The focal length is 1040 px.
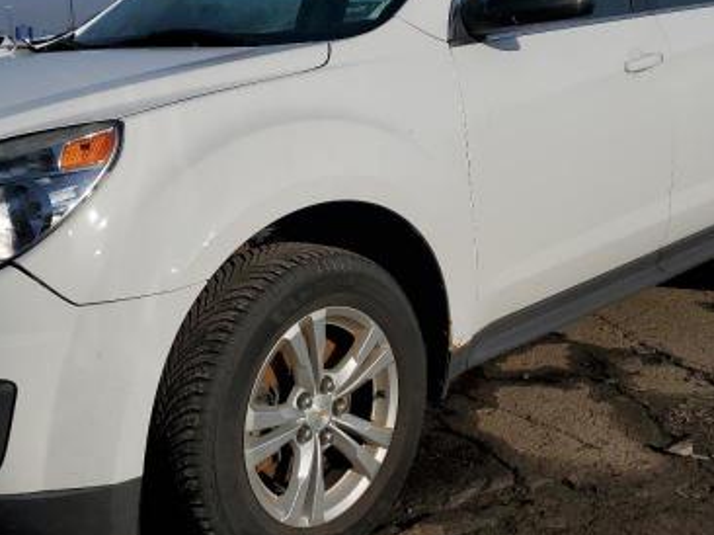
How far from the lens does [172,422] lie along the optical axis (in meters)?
2.12

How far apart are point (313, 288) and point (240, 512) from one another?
1.66 ft

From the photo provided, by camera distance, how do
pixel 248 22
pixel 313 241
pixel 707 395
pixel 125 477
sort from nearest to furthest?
pixel 125 477 < pixel 313 241 < pixel 248 22 < pixel 707 395

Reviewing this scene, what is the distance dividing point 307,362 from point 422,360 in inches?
15.2

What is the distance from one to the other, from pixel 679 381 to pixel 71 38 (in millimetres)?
2393

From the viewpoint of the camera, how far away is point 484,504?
2.81 meters

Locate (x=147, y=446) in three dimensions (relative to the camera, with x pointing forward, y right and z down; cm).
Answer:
(215, -43, 37)

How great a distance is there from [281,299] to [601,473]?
1.23 meters

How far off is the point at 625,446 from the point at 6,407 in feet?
6.24

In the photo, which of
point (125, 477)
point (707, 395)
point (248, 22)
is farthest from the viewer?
point (707, 395)

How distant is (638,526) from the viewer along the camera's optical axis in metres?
2.68

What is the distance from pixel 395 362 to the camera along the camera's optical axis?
2.57 meters

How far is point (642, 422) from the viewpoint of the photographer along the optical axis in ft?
10.9

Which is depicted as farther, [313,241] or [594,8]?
[594,8]

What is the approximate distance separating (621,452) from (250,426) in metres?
1.33

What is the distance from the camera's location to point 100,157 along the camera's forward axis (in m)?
2.03

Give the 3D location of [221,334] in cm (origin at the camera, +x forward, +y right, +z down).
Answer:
(214, -28, 14)

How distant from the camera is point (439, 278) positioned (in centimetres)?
267

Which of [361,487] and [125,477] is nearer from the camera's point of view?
[125,477]

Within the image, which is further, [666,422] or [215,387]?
[666,422]

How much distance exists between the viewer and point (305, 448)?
2433 millimetres

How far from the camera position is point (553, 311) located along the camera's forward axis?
3.14m

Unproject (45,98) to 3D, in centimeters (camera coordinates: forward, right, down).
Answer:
(221, -68, -37)
